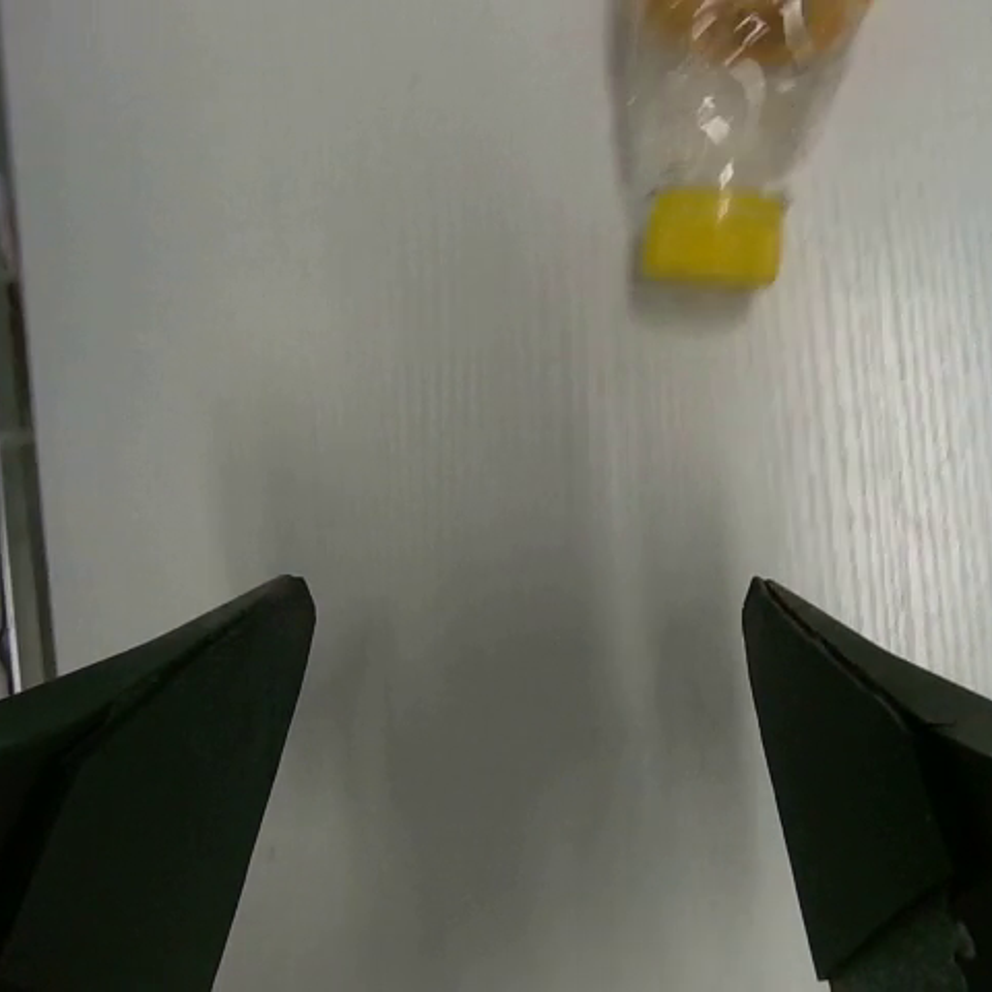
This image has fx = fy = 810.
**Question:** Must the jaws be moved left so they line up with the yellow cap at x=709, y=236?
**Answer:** nope

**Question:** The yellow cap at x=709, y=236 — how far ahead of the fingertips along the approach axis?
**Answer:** approximately 8.8 centimetres

